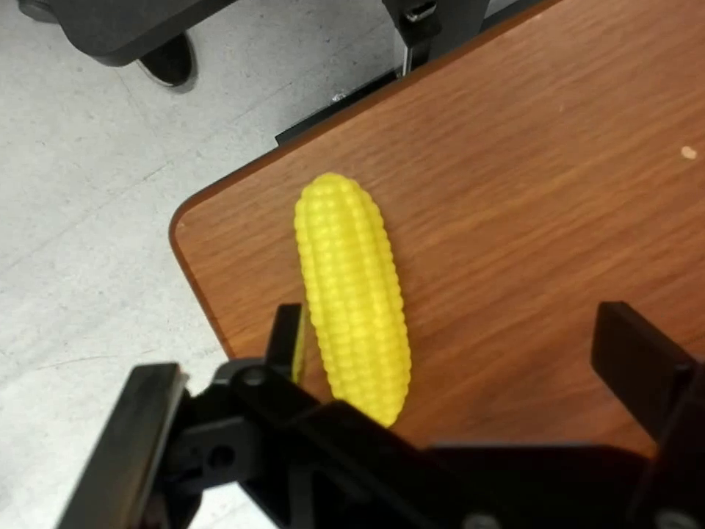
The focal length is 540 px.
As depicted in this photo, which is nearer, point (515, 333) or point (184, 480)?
point (184, 480)

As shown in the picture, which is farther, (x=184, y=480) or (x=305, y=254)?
(x=305, y=254)

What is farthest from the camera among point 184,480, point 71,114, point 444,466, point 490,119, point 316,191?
point 71,114

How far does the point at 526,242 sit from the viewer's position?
210 mm

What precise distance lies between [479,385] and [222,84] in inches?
32.71

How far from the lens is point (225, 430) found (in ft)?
0.360

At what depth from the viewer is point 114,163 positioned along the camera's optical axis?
93.1cm

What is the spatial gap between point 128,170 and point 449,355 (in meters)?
0.854

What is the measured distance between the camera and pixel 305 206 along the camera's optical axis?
0.190 metres

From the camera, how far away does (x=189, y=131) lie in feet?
3.021

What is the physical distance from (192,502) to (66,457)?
1004 millimetres

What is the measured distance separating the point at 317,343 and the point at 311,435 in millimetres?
125

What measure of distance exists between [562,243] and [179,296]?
0.811m

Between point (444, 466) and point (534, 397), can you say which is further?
point (534, 397)

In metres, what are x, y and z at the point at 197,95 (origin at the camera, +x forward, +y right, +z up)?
(0.919, -0.262, 0.288)

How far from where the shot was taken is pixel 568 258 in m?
0.209

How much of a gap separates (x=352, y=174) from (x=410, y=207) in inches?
1.04

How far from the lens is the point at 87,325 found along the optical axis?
0.939 m

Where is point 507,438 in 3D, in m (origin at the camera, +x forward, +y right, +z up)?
(0.213, 0.062, -0.069)

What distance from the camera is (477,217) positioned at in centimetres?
21.1

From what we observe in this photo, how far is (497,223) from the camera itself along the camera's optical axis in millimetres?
210

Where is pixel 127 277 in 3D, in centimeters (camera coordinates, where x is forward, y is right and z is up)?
(93.1, -38.7, -2.2)

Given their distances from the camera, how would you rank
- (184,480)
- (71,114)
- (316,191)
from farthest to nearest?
(71,114) → (316,191) → (184,480)
